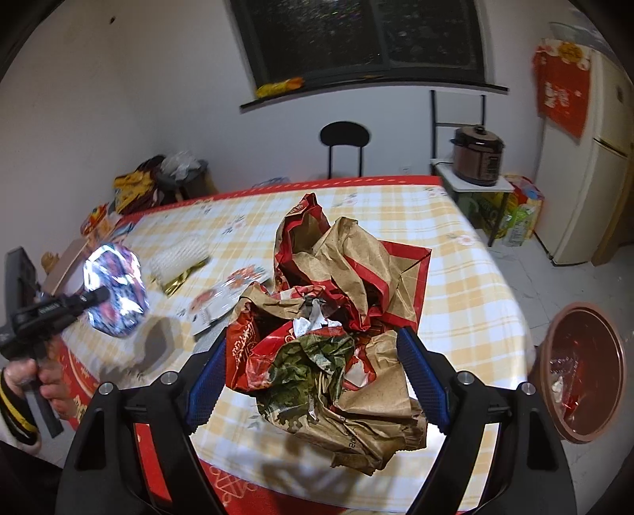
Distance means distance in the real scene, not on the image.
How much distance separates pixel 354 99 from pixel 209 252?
3.655ft

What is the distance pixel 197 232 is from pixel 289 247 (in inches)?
21.37

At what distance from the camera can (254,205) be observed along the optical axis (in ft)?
1.996

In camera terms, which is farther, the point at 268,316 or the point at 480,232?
the point at 480,232

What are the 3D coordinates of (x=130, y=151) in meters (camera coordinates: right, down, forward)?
(-1.206, -0.734, 1.122)

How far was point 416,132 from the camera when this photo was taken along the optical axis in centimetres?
116.9

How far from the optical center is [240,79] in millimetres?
1007

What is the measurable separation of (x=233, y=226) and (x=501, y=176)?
1376 millimetres

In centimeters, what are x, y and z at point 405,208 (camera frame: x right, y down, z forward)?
(18.3, -11.1, 46.5)

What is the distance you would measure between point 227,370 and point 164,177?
1.426m

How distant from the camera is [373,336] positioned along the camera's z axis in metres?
0.123

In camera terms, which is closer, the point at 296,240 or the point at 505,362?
the point at 296,240

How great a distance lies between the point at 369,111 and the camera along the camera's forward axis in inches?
43.99

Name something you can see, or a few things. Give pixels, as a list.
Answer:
- brown bin [582,368]

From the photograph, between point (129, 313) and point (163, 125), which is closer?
point (129, 313)

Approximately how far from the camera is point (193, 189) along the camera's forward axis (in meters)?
1.374

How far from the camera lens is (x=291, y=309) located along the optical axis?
11.6cm

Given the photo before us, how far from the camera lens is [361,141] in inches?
36.31
